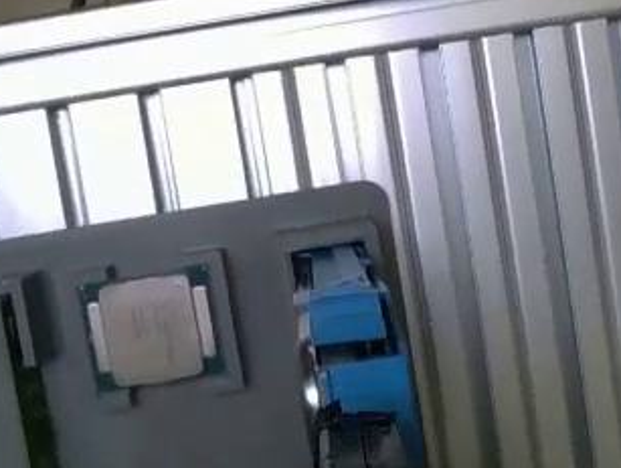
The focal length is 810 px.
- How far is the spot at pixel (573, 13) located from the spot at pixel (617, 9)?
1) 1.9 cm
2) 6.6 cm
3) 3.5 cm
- 1
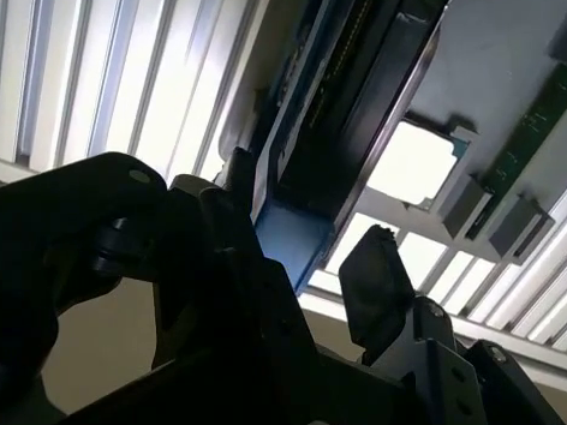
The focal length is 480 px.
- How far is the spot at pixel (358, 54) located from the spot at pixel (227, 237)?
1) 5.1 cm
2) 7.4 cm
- 1
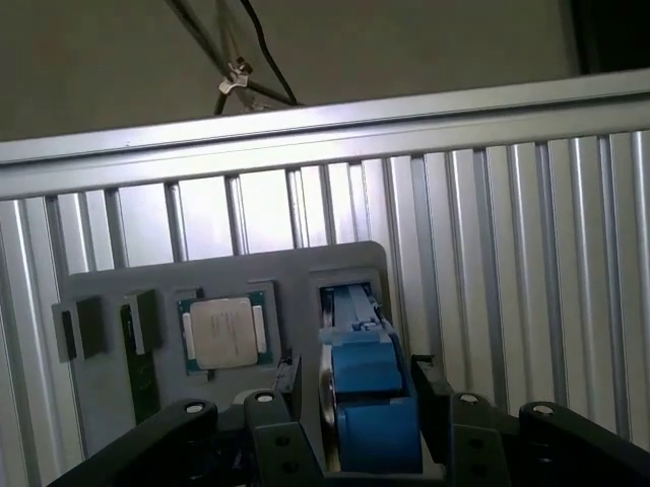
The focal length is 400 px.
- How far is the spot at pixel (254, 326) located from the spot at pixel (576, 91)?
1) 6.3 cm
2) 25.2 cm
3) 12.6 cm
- 2
